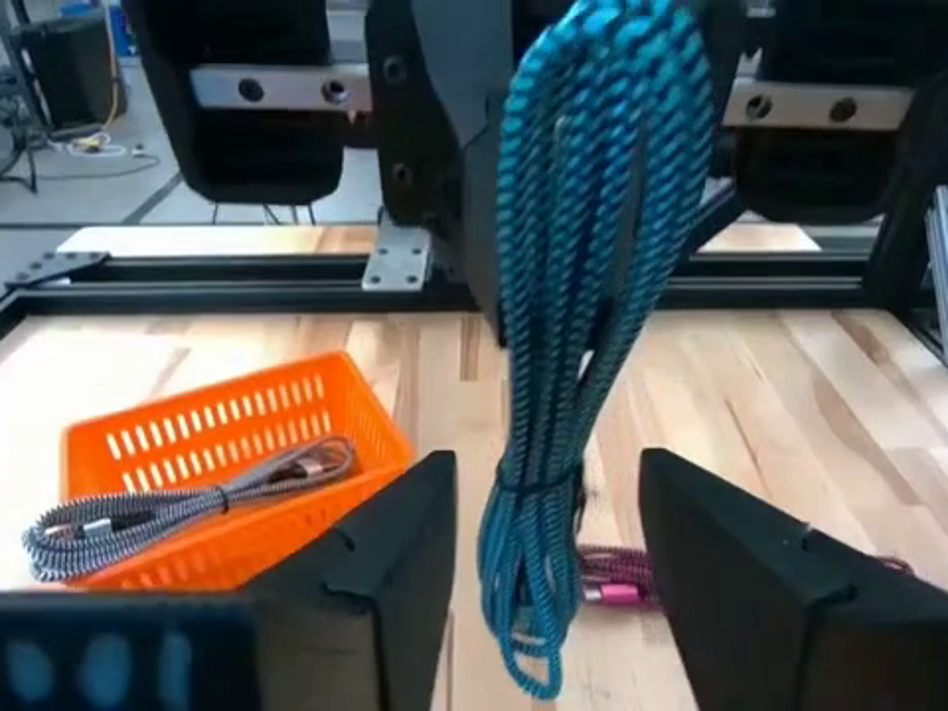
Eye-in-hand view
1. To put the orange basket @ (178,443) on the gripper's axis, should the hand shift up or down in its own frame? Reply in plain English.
You'd move down.
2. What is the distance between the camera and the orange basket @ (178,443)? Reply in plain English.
Close to 35.3 cm.
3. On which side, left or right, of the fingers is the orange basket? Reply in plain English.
left
